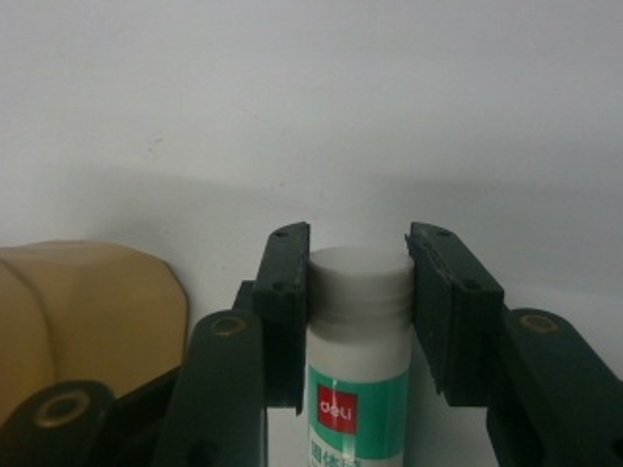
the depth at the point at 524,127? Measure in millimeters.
114
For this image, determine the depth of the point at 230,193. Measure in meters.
0.157
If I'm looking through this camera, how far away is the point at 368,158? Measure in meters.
0.134
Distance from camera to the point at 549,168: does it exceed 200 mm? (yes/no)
no
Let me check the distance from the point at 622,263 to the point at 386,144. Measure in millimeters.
71
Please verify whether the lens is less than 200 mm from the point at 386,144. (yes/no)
yes
